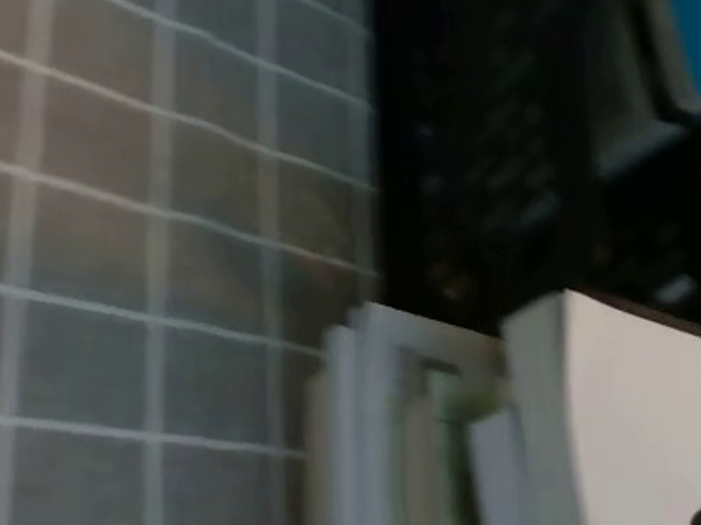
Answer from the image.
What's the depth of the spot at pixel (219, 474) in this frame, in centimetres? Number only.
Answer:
35.8
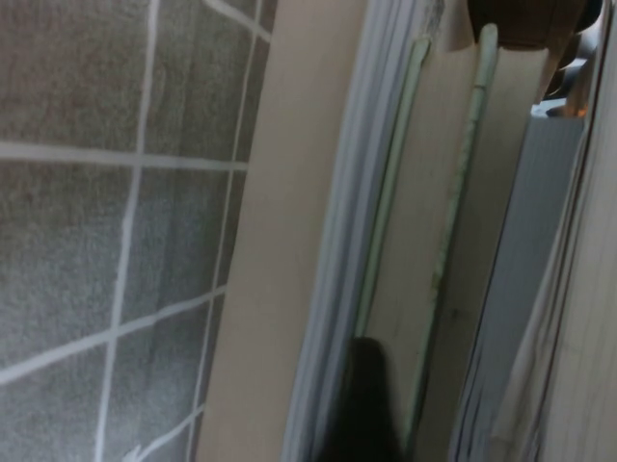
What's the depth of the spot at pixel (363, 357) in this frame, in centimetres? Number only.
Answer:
10.3
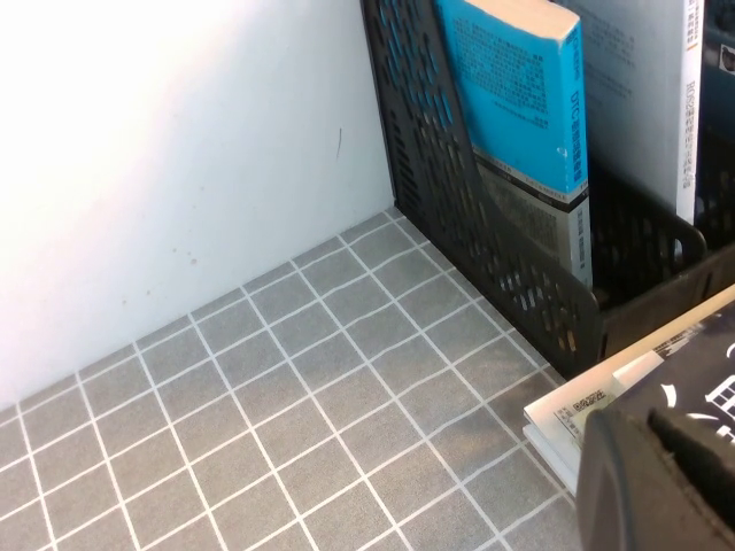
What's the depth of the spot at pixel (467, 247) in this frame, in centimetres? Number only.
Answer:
55.5
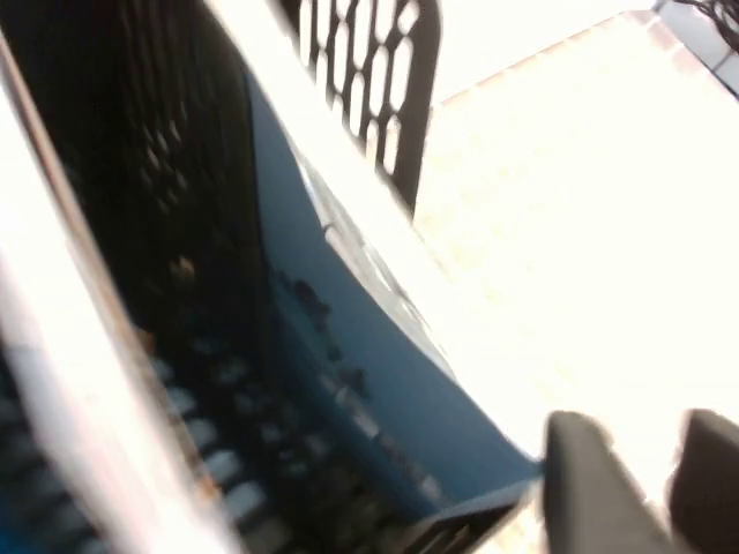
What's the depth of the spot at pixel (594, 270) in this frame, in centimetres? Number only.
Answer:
61.4
